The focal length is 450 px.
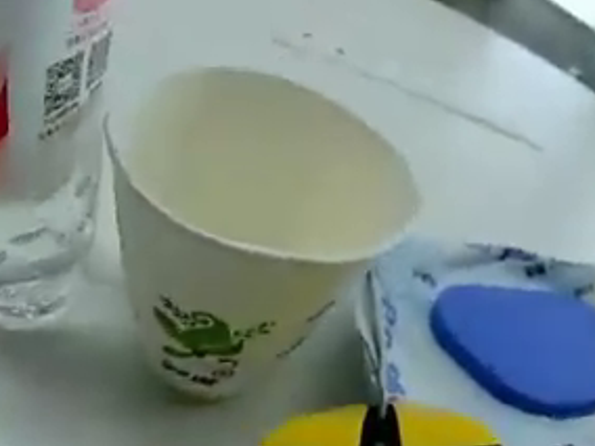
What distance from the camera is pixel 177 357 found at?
11.1 cm

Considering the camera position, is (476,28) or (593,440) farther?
(476,28)

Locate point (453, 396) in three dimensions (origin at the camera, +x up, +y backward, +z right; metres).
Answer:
(-0.062, -0.142, 0.054)

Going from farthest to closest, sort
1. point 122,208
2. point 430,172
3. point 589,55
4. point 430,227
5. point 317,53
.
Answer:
point 589,55 → point 317,53 → point 430,172 → point 430,227 → point 122,208

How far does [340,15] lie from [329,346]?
1.378 feet

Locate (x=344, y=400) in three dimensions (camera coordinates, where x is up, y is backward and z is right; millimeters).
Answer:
(-63, -148, 15)

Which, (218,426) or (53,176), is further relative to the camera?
(218,426)

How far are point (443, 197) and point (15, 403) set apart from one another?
0.25 meters

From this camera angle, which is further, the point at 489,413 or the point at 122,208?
the point at 489,413

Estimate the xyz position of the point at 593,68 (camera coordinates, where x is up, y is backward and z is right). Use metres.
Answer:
(0.798, -1.789, 1.478)

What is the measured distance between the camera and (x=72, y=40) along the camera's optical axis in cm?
7.3

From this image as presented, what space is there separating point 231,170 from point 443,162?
21.5cm

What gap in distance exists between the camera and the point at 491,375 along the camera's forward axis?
150 mm

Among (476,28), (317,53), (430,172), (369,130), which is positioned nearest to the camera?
(369,130)

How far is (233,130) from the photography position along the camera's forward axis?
119 millimetres

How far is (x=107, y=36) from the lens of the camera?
0.09m

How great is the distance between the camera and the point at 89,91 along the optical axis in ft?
0.29

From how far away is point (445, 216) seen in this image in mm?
252

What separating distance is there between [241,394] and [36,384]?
0.07 meters

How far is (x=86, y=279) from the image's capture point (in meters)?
0.15

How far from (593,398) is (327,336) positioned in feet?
0.39

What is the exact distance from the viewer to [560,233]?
0.30m

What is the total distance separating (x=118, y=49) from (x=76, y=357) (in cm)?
21.1
